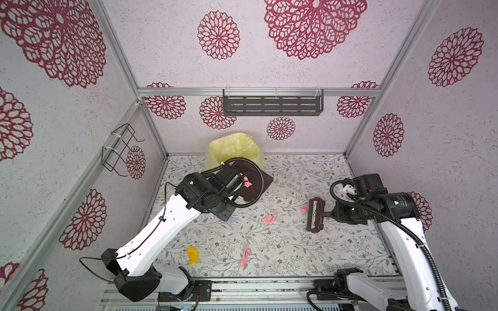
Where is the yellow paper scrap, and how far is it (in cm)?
(193, 255), 83.4 cm
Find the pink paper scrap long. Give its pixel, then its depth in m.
(242, 263), 0.814 m
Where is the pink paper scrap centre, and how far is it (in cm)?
(271, 218), 94.6 cm
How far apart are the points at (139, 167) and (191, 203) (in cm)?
74.9
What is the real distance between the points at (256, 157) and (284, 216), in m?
0.338
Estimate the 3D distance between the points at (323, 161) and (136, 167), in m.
1.061
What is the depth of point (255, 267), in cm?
81.5
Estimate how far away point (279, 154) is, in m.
1.251
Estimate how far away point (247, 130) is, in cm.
115.6
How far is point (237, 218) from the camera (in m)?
0.951
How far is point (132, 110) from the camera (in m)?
0.903
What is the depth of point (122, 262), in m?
0.385
